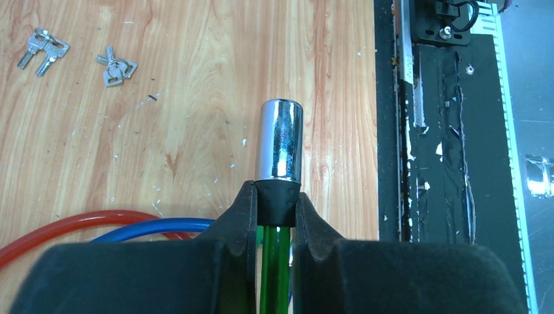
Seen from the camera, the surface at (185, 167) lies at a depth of 10.5 inches.
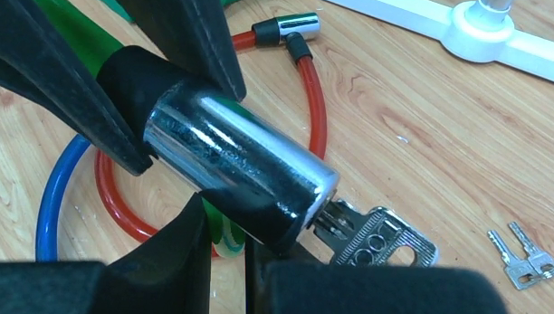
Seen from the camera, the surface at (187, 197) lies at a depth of 11.1 inches.
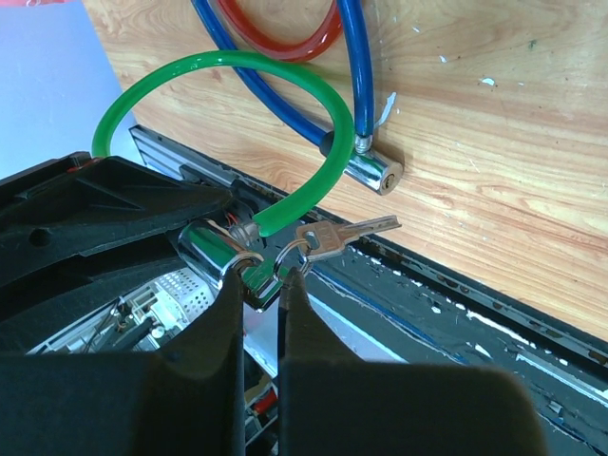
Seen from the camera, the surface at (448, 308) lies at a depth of 12.6 inches.
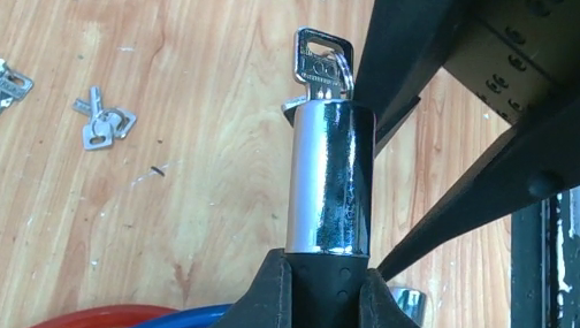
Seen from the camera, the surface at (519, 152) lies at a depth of 4.7 inches.
